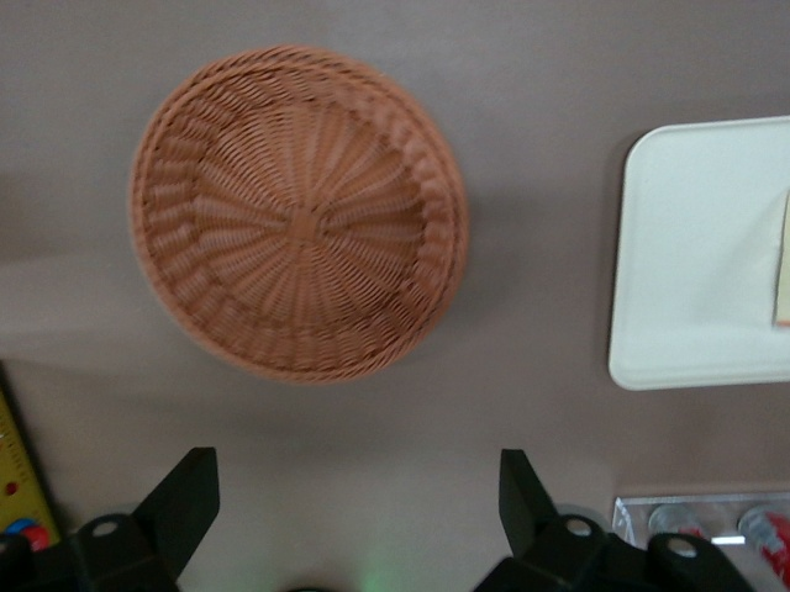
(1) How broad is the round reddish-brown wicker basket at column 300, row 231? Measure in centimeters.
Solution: Close to 28.7cm.
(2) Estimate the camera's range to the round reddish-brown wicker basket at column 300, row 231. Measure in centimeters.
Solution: 45.6cm, roughly.
